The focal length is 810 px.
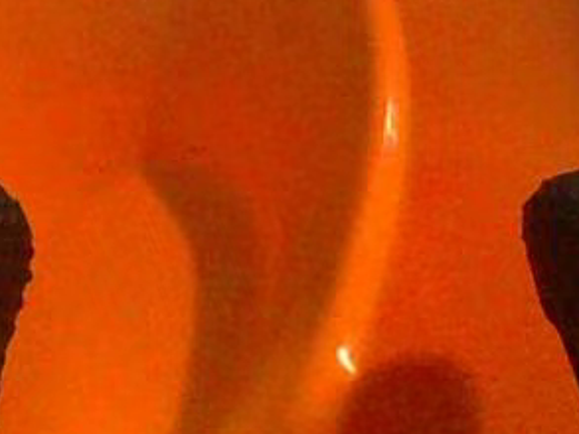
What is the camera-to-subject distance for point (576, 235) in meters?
0.093

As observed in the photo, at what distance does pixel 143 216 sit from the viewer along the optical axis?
184mm

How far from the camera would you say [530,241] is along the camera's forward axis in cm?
10.5

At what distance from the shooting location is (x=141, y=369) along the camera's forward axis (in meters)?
0.166

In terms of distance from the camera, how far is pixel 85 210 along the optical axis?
0.195 meters

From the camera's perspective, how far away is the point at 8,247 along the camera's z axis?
9.3cm

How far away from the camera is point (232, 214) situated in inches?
6.50

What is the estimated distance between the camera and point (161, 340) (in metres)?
0.167
